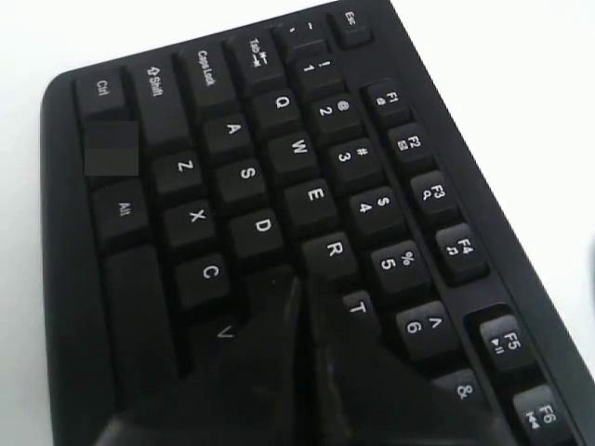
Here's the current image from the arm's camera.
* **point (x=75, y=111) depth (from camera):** 16.3 centimetres
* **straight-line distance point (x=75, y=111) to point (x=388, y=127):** 10.9 centimetres
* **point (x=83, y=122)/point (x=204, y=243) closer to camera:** Point (x=204, y=243)
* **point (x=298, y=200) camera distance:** 14.2 centimetres
